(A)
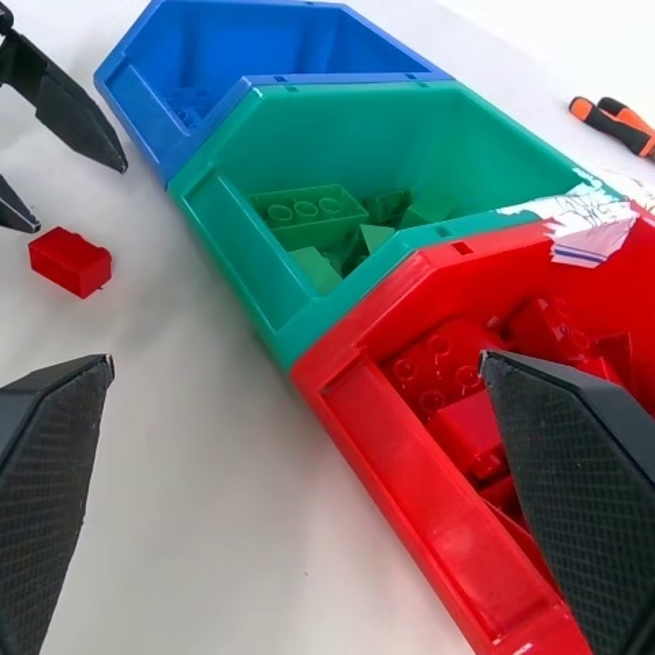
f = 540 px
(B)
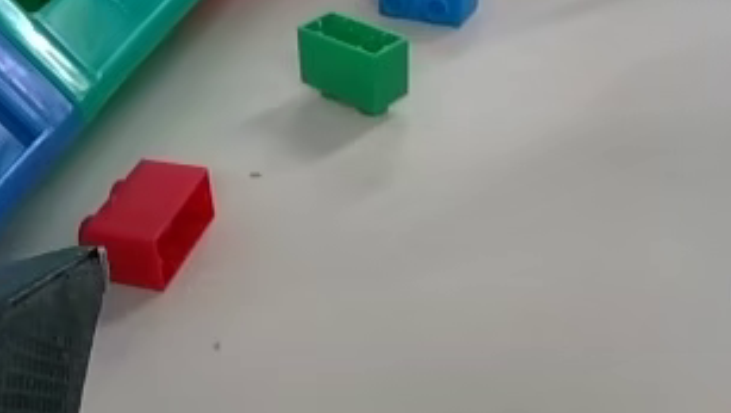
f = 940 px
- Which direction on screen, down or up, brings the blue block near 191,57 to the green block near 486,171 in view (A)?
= down
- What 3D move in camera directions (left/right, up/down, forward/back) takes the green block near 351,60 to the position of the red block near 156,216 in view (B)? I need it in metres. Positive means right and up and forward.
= (-0.047, -0.047, -0.056)
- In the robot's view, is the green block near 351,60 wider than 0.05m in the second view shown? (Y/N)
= N.
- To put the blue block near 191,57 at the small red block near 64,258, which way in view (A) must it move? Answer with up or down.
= down
